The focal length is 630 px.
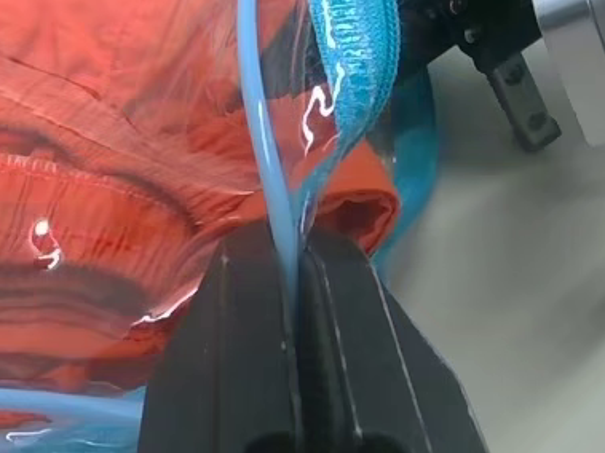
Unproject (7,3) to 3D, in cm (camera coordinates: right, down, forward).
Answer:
(-7.2, -5.4, 14.4)

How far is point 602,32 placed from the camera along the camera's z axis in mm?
113

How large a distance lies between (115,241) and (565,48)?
8.9 centimetres

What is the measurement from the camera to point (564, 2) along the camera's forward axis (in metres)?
0.112

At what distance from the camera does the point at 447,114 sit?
0.682ft

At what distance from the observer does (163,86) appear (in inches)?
5.03

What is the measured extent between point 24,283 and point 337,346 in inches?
2.92

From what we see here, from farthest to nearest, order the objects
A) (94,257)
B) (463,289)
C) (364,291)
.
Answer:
(463,289) → (94,257) → (364,291)

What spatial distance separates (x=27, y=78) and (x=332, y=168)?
7.9cm

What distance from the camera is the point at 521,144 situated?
0.652ft

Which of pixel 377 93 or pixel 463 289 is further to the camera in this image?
pixel 463 289

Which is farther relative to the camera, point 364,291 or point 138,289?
point 138,289

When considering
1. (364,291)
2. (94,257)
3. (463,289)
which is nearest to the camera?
(364,291)

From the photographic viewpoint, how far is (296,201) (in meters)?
0.089

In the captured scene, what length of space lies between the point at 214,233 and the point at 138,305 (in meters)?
0.020

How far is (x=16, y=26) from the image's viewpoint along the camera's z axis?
0.462 ft

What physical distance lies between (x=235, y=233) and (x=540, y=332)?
11.2 centimetres

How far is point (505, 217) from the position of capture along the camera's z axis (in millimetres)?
189

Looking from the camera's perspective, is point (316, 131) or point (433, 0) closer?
point (316, 131)

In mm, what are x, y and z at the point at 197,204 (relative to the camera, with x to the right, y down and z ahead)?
(-19, -4, 114)

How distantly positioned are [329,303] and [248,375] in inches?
0.53

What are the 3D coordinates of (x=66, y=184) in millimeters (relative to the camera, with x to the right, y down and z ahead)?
(-46, -8, 119)

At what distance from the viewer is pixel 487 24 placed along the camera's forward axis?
15.6 centimetres
